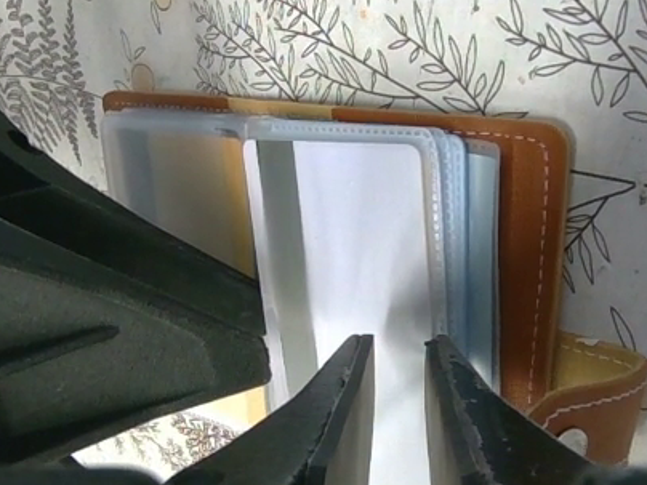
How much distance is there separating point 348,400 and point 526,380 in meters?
0.05

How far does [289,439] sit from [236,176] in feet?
0.37

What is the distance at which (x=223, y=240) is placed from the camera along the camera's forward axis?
0.658 ft

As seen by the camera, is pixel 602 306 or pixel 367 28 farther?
pixel 367 28

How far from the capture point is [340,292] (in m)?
0.17

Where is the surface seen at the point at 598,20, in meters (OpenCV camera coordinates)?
(0.048, -0.039, 0.116)

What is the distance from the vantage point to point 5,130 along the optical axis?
0.19m

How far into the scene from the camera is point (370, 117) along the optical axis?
6.27 inches

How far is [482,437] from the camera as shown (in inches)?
3.34

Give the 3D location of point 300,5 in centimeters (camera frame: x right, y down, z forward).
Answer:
(-0.5, -5.7, 16.9)

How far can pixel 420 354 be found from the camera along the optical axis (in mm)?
154

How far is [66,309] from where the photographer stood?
0.520ft

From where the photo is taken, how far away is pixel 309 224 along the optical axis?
16.7cm

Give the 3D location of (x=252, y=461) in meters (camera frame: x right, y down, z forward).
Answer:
(-0.008, 0.025, 0.080)

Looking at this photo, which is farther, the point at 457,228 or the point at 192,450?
the point at 192,450

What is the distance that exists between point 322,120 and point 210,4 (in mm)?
60

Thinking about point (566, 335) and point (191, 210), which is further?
point (191, 210)

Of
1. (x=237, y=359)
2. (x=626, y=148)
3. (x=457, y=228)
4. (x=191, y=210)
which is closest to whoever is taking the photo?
(x=626, y=148)

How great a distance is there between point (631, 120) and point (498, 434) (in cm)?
6.3

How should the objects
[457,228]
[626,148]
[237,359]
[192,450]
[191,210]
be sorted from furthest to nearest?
[192,450]
[191,210]
[237,359]
[457,228]
[626,148]

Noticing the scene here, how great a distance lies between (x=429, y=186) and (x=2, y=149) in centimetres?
10.8

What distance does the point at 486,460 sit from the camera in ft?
0.25

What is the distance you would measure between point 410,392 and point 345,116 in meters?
0.07
